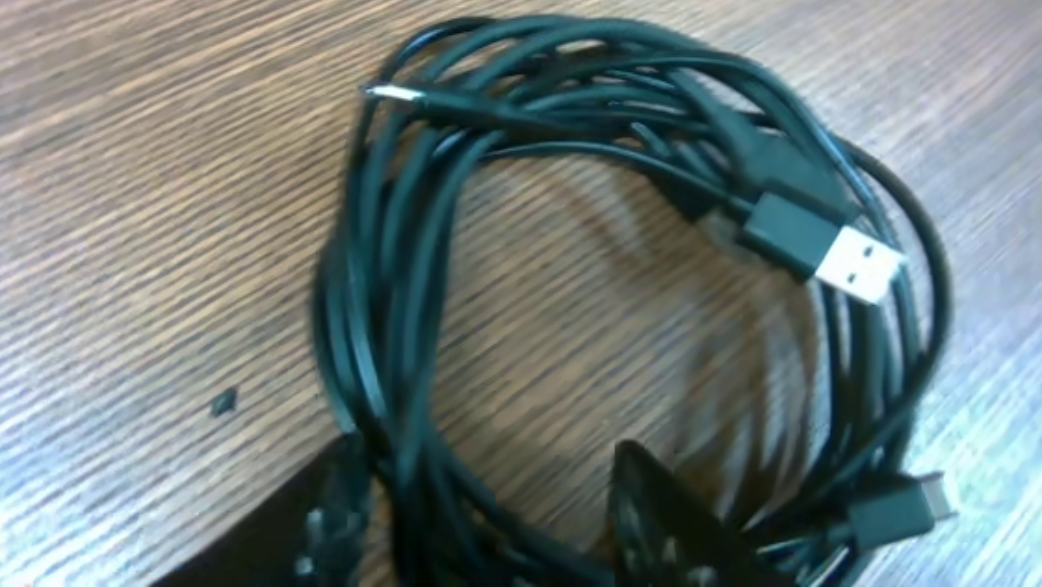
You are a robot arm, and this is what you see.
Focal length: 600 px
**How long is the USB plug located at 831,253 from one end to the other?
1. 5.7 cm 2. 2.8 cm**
2

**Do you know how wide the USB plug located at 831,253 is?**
1.1 cm

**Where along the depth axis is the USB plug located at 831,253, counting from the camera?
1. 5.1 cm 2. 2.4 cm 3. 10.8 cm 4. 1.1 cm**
3

